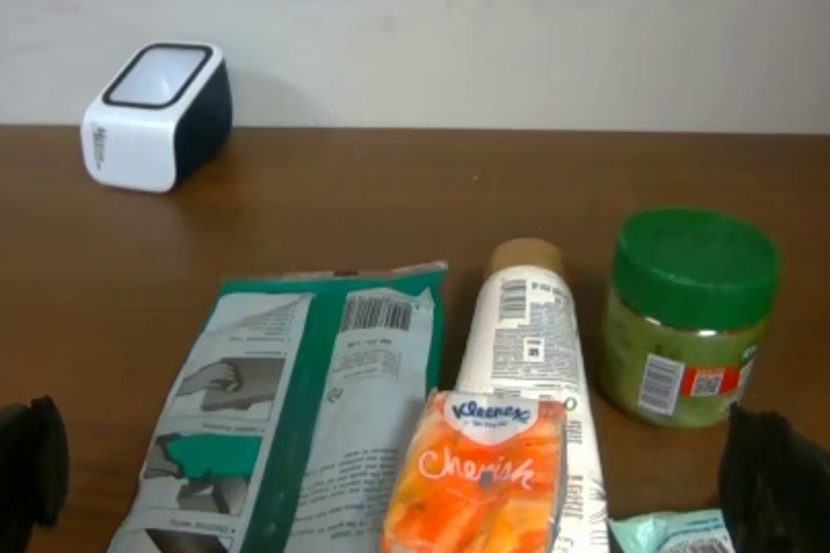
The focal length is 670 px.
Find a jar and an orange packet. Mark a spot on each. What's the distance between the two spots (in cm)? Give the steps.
Jar: at (693, 290), depth ≈ 26.7 cm
Orange packet: at (477, 492), depth ≈ 22.0 cm
Difference across the image ≈ 11.2 cm
Depth difference = 26.7 − 22.0 = 4.7 cm
Distance = √(difference across the image² + depth difference²) = √(11.2² + 4.7²) = 12.1 cm
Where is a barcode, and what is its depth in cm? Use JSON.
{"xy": [660, 381], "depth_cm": 29.4}
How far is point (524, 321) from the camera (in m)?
0.313
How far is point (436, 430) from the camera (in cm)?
24.5
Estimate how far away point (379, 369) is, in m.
0.311
